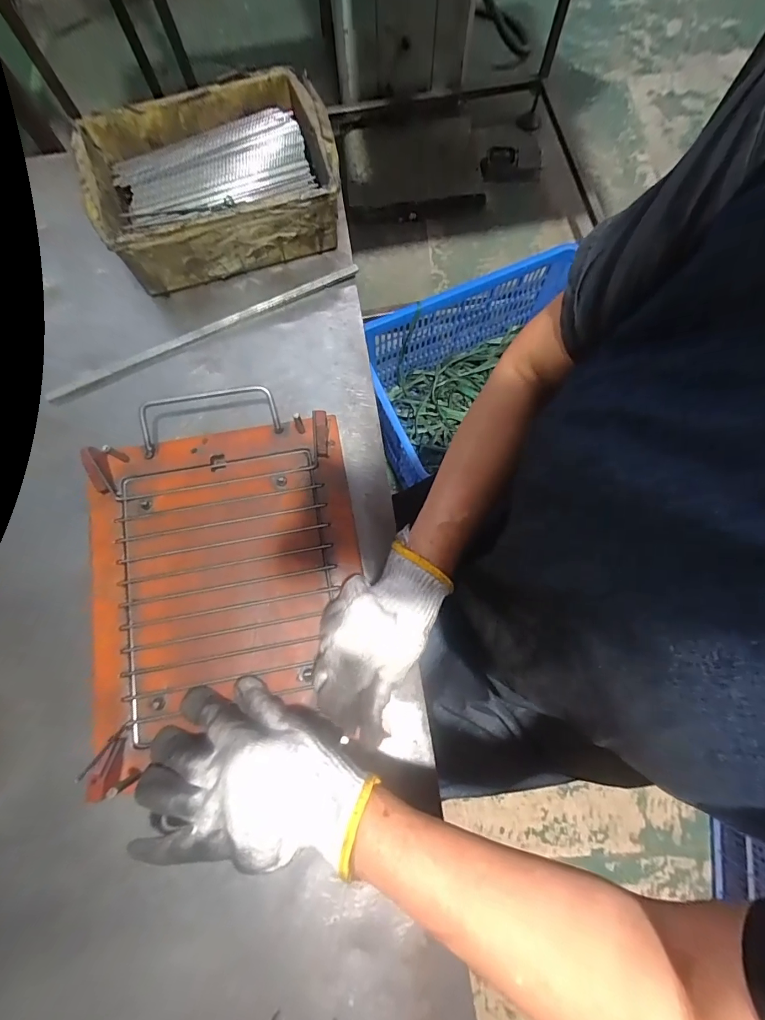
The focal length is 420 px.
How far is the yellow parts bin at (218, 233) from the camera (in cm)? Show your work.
Edges: (87, 215), (337, 151)
Physical span ≈ 28.5 cm
Span in the image = sqrt((337 - 87)^2 + (215 - 151)^2) = 258 px
Distance from the camera = focal length * physical span / span in the image = 420 * 28.5 / 258 = 46.4 cm
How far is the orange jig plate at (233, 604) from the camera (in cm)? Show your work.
Edges: (94, 447), (94, 801)
Physical span ≈ 32.3 cm
Span in the image = 801 - 447 = 354 px
Distance from the camera = focal length * physical span / span in the image = 420 * 32.3 / 354 = 38.3 cm
